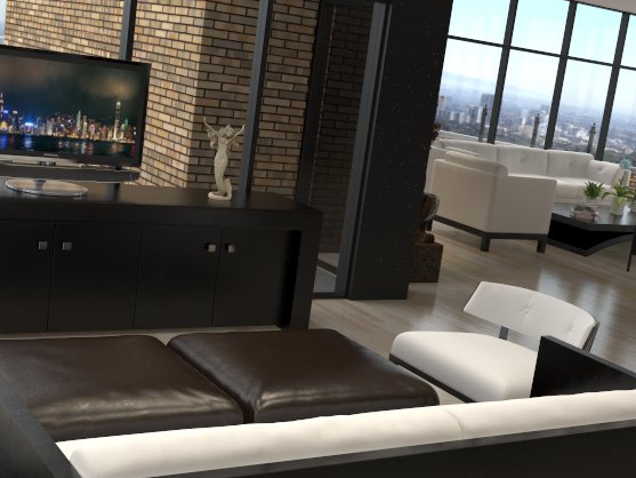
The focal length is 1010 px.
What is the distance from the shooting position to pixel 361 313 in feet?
21.8

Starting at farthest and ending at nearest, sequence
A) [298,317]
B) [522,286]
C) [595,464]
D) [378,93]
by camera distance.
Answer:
[522,286] > [378,93] > [298,317] > [595,464]

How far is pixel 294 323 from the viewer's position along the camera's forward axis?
5.95m

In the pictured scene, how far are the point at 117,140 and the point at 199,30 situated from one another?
1.01m

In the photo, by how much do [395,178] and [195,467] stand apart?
4.96 metres

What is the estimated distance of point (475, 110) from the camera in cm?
1235

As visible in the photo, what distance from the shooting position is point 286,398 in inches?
140

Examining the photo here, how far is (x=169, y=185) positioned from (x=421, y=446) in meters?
4.06

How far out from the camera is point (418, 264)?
7.81 m

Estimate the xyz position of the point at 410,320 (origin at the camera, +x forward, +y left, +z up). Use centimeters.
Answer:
(664, -61, -54)

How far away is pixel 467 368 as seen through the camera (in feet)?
14.0

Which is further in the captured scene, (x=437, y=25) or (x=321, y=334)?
(x=437, y=25)

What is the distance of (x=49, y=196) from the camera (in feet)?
17.0

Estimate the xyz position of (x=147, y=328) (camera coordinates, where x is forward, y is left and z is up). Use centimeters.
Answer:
(559, 93, -49)

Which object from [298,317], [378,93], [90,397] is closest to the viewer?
[90,397]

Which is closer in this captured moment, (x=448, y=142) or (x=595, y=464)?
(x=595, y=464)

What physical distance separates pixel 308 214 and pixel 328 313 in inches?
37.4

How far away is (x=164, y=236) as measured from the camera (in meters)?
5.51

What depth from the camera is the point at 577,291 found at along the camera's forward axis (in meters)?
8.36

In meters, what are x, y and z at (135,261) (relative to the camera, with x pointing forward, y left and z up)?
(5.46, 0.97, -0.12)

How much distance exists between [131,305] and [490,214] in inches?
192

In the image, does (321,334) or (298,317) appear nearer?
(321,334)

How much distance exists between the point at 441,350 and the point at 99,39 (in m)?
2.76
